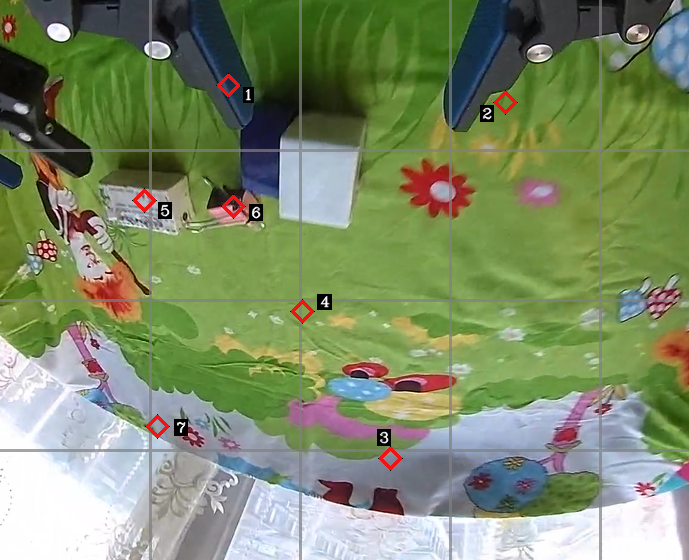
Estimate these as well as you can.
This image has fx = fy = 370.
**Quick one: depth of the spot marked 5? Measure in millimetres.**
That's 208 mm.

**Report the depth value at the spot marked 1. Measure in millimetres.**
The spot marked 1 sits about 85 mm away.

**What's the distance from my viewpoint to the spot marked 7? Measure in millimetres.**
It's about 441 mm away.

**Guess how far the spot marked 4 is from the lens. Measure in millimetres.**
Its depth is about 274 mm.

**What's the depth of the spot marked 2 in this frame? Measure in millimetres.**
Roughly 151 mm from the viewpoint.

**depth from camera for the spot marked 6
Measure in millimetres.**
Its depth is about 194 mm.

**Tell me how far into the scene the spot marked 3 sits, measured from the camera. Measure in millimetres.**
Estimated at 378 mm.

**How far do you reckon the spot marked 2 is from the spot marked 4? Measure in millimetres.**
approx 198 mm

